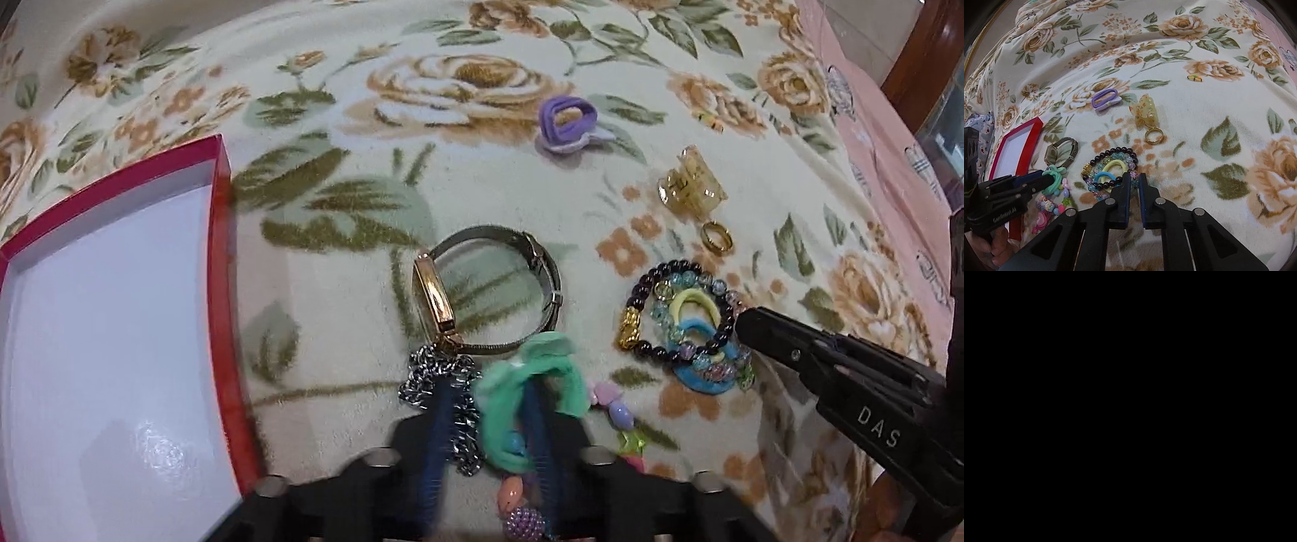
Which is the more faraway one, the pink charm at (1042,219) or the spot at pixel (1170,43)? spot at pixel (1170,43)
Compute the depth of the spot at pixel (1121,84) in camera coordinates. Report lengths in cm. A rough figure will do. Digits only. 25
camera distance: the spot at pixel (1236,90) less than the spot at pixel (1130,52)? Yes.
